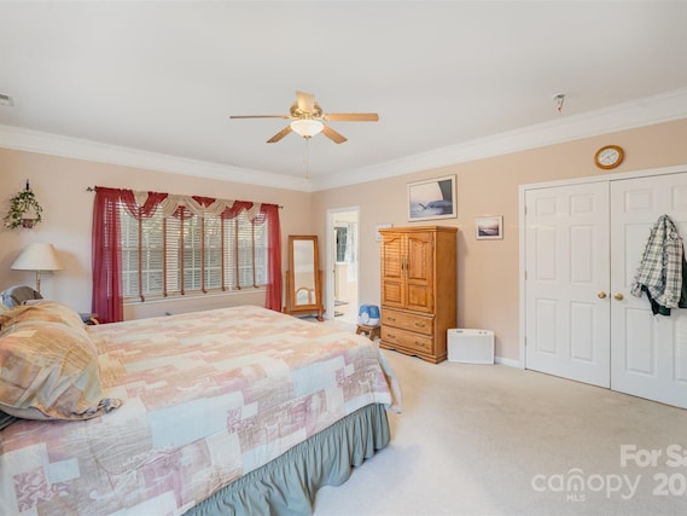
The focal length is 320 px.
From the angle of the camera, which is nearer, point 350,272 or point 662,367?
point 662,367

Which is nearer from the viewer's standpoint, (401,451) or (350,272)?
(401,451)

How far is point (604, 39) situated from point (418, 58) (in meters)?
1.12

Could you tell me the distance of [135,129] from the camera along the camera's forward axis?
3.56 meters

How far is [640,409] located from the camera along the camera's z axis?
2591 mm

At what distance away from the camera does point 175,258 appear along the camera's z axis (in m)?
4.64

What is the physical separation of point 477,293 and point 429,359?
1.00 meters

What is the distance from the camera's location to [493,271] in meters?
3.76

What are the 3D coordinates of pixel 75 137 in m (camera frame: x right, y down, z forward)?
(-3.02, -1.37, 3.83)

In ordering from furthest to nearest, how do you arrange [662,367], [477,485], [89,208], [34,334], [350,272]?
[350,272] > [89,208] > [662,367] > [477,485] > [34,334]

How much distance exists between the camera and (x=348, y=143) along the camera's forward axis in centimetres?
394

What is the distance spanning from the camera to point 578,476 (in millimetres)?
1874

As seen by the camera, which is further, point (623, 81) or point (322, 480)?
point (623, 81)

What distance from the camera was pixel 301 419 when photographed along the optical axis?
1776 mm

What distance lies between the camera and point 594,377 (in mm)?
3045

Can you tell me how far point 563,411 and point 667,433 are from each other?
2.10ft

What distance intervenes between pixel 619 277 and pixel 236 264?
481cm

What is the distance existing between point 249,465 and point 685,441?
2888 mm

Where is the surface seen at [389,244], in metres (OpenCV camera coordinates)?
(0.62, -0.18, 4.29)

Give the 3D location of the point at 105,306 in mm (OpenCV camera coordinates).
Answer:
(-2827, 576, 4028)

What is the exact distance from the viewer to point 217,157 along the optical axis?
4599 millimetres

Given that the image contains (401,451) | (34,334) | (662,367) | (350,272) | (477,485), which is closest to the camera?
(34,334)

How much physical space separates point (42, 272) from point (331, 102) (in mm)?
3709
